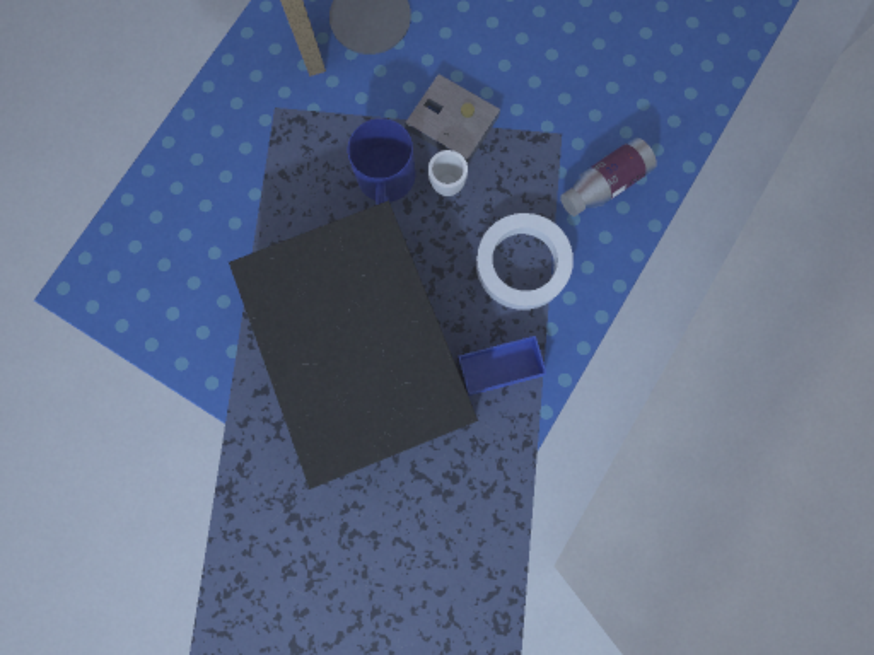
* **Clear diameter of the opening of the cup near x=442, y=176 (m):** 0.036 metres
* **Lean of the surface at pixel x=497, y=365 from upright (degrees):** 90°
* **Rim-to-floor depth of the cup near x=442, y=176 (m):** 0.044 metres
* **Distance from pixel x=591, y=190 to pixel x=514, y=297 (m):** 0.152 metres
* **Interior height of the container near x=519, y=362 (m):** 0.030 metres
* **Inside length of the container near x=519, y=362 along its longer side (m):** 0.086 metres
